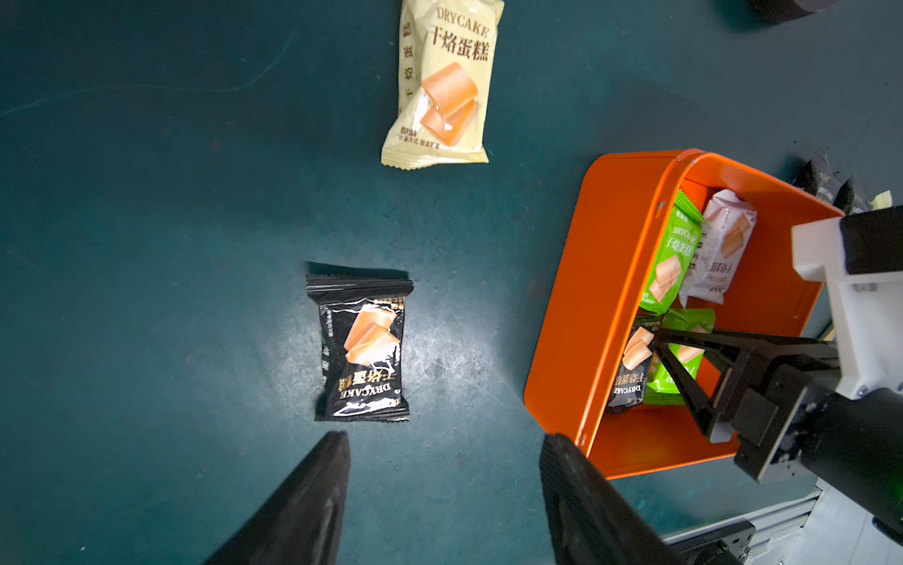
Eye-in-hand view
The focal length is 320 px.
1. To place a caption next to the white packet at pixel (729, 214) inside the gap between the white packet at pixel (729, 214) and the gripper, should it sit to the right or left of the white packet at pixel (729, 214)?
left
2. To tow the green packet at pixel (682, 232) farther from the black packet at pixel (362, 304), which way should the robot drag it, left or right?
right
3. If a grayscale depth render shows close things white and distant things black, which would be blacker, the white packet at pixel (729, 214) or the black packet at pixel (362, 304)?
the white packet
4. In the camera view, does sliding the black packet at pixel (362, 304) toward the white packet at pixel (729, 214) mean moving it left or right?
right
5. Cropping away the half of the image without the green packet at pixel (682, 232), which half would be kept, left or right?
right
